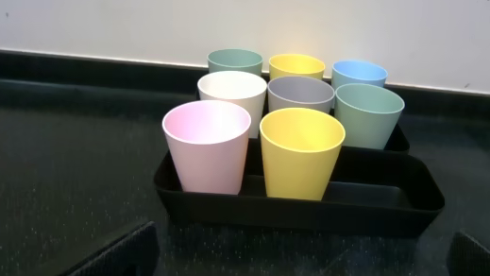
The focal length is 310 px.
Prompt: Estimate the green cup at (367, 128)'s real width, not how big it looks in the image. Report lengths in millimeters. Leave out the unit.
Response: 65

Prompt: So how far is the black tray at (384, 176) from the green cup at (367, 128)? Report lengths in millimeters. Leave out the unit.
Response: 58

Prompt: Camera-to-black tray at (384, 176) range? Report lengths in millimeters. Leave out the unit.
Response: 334

